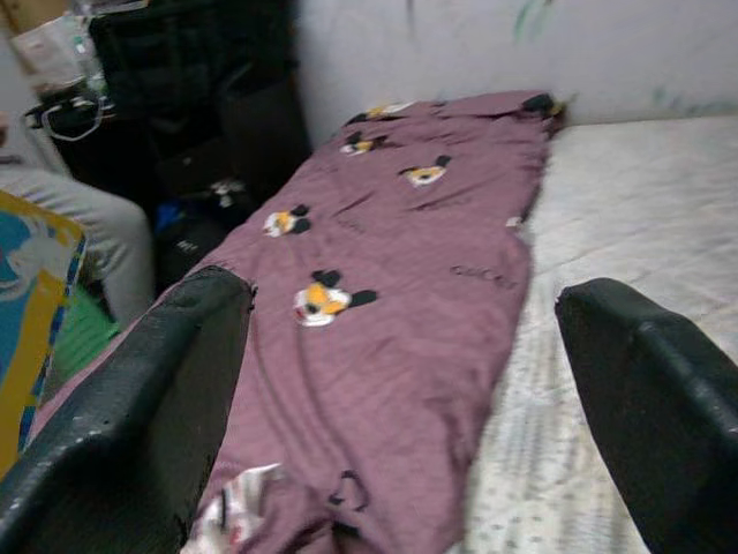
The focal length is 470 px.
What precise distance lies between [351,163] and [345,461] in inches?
33.99

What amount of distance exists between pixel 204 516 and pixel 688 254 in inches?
28.10

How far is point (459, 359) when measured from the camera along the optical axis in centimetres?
56.6

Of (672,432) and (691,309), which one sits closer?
(672,432)

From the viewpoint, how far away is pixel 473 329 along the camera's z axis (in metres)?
0.61

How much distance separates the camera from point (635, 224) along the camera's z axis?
0.78 metres

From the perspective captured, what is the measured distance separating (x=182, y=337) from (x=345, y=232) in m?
0.85

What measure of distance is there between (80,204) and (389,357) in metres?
0.90

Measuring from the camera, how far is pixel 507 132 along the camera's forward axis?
3.678 ft

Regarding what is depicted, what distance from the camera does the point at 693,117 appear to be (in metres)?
1.11

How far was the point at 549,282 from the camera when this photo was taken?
695 mm

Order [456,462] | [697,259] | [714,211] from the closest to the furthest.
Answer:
1. [456,462]
2. [697,259]
3. [714,211]

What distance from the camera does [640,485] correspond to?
0.247 feet

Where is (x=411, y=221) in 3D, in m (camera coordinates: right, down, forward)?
(0.080, -0.100, 0.893)

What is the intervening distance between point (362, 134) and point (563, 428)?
100.7 cm

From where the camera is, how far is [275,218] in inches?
41.02

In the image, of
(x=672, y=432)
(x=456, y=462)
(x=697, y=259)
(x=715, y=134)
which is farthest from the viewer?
(x=715, y=134)

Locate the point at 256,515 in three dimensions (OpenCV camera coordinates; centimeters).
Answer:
(-9.3, 19.9, 38.7)

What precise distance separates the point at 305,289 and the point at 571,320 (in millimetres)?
692

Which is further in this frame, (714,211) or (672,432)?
(714,211)

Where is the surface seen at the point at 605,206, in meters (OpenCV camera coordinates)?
(0.431, -0.123, 0.851)

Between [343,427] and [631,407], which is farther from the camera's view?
[343,427]

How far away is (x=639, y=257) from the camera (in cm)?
70.1
